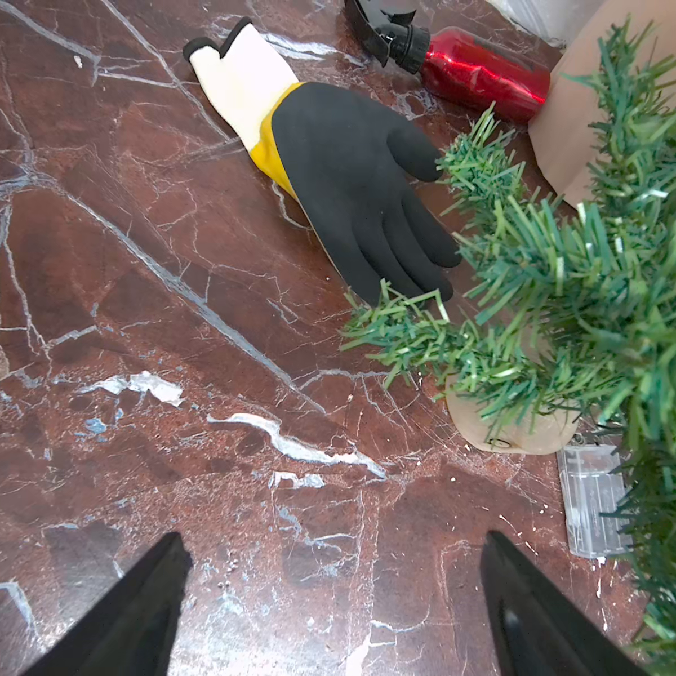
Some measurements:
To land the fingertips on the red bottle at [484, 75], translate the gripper 0.133 metres to the right, 0.129 metres up and 0.329 metres forward.
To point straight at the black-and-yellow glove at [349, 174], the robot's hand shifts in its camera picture up.
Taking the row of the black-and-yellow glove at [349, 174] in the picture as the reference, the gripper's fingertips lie below it.
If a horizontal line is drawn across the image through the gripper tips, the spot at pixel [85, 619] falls below it.
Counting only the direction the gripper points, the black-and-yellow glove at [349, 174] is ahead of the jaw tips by 0.227 metres.
